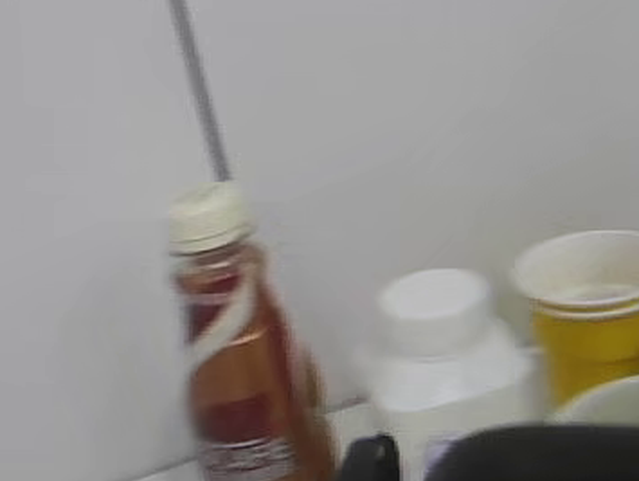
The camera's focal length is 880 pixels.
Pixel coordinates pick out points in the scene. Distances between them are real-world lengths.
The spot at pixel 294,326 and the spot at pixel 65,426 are 122 mm apart.
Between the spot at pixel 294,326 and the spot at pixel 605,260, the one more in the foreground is the spot at pixel 605,260.
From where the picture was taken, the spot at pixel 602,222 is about 497 mm away.
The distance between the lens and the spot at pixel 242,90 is 423 mm.
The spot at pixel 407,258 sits 474 mm from the camera.
